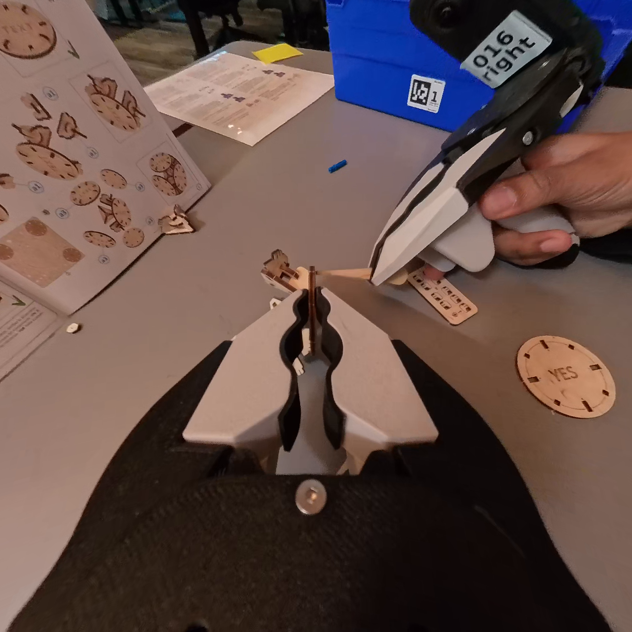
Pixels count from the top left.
- Estimate how far from the lens the perforated strip near <444, 301> is.
- Approx. 7.9 inches.
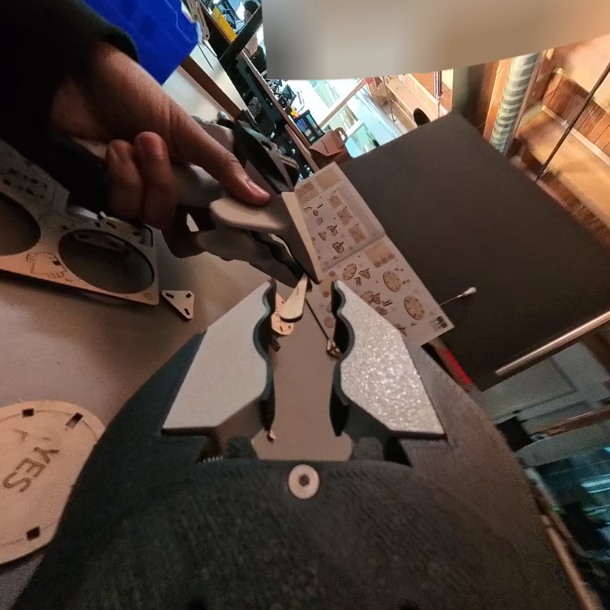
- Estimate how far from the lens the picture instruction sheet near <373, 260> is.
- Approx. 16.6 inches.
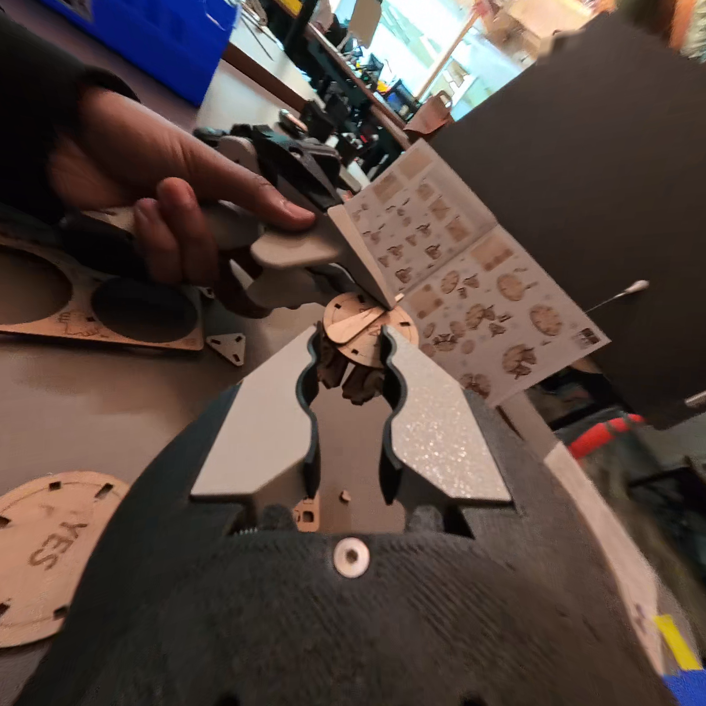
- Estimate how far from the lens the cut-out wooden sheet near <99, 305> is.
- Approx. 6.7 inches.
